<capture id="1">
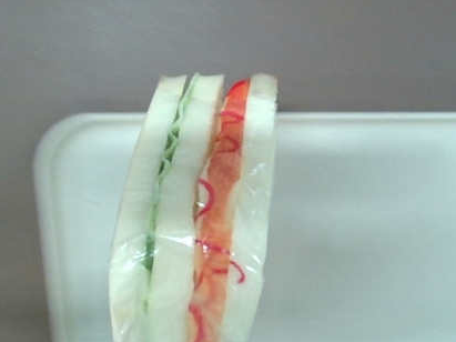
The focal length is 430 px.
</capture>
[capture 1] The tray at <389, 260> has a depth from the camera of 265 millimetres.
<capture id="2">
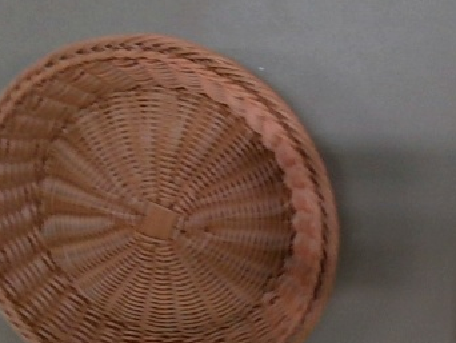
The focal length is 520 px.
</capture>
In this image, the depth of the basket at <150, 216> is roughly 446 millimetres.
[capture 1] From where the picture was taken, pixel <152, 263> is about 117 millimetres away.
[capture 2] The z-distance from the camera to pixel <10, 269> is 450 millimetres.
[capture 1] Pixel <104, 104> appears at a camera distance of 245 millimetres.
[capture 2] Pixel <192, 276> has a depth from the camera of 449 millimetres.
